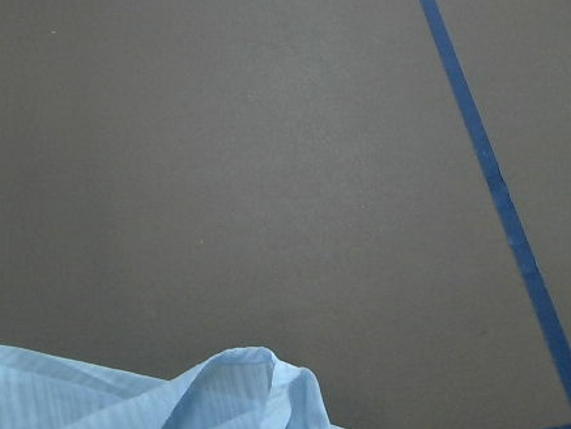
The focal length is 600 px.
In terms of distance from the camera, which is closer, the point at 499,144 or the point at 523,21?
the point at 499,144

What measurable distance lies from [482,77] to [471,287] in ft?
0.433

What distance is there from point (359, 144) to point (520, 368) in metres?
0.140

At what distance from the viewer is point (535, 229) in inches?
12.84

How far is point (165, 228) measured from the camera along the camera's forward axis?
31.6cm

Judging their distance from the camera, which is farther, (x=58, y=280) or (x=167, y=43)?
(x=167, y=43)

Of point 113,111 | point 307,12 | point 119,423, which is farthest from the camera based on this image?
point 307,12

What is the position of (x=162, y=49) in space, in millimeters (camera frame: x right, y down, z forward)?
(-76, -102, 364)

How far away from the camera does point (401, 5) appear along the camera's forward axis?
38.4 cm

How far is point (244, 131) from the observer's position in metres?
0.343

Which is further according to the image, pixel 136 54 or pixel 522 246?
pixel 136 54

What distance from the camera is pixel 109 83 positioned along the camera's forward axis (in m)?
0.352

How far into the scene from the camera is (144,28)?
37.0 centimetres

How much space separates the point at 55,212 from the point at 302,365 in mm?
151

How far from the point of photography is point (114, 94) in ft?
1.144

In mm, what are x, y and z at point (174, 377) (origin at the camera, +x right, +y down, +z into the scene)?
(-52, 76, 287)

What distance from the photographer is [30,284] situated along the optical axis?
0.986ft

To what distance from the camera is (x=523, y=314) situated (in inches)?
12.10

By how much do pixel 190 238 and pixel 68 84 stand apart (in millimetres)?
125

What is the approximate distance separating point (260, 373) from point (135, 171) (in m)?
0.128

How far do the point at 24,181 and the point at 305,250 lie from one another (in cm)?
15.7

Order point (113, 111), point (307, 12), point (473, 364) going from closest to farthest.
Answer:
point (473, 364) < point (113, 111) < point (307, 12)

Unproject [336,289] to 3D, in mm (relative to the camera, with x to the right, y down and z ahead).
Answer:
(25, 38, 307)
